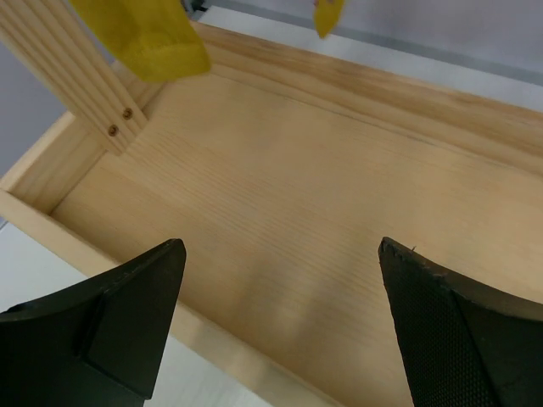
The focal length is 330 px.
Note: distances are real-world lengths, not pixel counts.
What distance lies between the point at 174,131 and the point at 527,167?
297 millimetres

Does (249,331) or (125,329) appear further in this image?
(249,331)

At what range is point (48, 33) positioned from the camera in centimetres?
21.6

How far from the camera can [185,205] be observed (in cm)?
27.9

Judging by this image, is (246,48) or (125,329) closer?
(125,329)

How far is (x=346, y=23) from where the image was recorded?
1.223 ft

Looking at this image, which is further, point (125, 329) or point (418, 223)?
point (418, 223)

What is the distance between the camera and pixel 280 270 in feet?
0.79

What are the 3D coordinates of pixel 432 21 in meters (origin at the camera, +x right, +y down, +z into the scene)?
(0.155, -0.181, 0.325)

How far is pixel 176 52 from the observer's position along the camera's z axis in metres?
0.15

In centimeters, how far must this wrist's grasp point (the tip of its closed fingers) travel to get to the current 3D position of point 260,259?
10.1

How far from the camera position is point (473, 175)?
0.25m

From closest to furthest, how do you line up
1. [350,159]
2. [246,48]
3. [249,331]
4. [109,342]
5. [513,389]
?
[513,389] < [109,342] < [249,331] < [350,159] < [246,48]

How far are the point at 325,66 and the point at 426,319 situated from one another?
227 mm

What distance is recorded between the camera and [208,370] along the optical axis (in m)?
0.22

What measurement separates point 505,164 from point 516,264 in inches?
3.06

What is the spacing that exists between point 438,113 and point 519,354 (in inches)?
8.70

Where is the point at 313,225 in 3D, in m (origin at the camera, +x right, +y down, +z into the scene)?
(0.029, 0.016, 0.254)

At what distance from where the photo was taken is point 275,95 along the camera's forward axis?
1.051ft

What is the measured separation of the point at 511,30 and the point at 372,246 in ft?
0.79

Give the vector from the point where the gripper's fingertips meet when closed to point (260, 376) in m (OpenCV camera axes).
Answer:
(-0.009, 0.070, 0.020)

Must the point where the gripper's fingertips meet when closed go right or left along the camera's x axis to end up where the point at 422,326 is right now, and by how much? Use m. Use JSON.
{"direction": "right", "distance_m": 0.045}

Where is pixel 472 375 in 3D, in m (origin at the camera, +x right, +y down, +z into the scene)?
(0.045, 0.040, 0.076)

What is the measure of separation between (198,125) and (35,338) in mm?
277

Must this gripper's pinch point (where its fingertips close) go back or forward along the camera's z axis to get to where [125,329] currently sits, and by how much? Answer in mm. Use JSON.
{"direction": "back", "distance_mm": 54}

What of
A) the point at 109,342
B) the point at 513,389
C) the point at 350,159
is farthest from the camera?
the point at 350,159

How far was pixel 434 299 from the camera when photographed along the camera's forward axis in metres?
0.09
